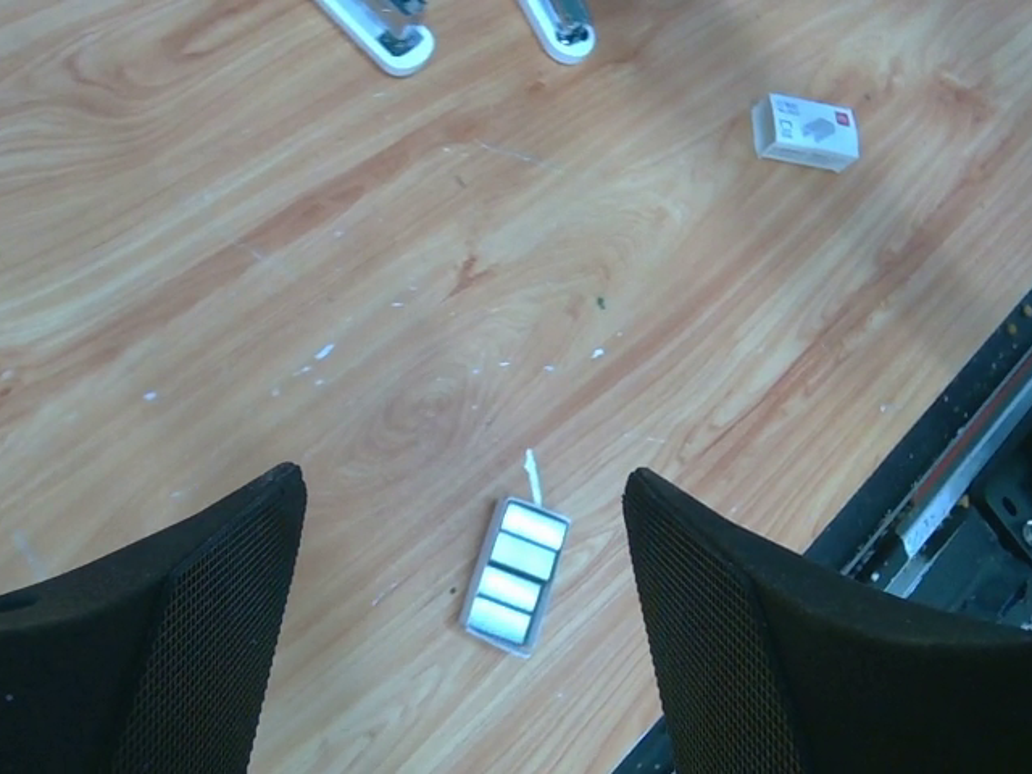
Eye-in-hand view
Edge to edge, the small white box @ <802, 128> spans 3.3 cm.
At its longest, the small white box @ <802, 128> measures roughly 5.9 cm.
